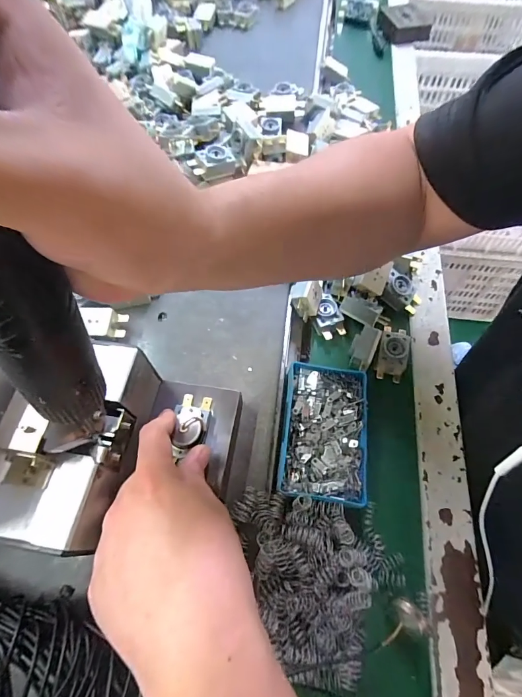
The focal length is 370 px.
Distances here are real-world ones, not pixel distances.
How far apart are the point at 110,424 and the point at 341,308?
0.787 ft

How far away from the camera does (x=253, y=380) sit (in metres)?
0.324

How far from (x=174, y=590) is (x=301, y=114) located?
0.529 meters

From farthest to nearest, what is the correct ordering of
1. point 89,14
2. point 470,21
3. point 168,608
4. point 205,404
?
point 470,21 → point 89,14 → point 205,404 → point 168,608

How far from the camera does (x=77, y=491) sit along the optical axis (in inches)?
8.50

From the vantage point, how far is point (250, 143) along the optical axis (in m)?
0.402

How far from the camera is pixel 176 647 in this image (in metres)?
0.144

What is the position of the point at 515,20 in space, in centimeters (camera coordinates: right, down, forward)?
(72.1, -92.8, 104.0)

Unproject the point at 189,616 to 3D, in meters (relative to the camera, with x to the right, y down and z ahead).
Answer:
(-0.029, 0.110, 0.150)

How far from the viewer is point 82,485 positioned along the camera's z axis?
0.218 meters

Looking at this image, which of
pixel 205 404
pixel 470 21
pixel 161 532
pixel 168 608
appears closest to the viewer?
pixel 168 608

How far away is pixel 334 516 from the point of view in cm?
27.9

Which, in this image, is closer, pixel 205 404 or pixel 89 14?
pixel 205 404

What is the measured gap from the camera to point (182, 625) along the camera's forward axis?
148 millimetres

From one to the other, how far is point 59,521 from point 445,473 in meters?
0.291

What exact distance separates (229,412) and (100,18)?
60.3cm

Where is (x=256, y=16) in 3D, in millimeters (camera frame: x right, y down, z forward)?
(-8, -542, 601)

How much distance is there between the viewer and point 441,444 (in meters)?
0.326

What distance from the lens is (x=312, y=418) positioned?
32.2 cm

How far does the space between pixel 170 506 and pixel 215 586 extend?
43 millimetres

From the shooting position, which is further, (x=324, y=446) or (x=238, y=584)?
(x=324, y=446)

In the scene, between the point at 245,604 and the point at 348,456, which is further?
the point at 348,456

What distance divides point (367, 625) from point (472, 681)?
0.076m
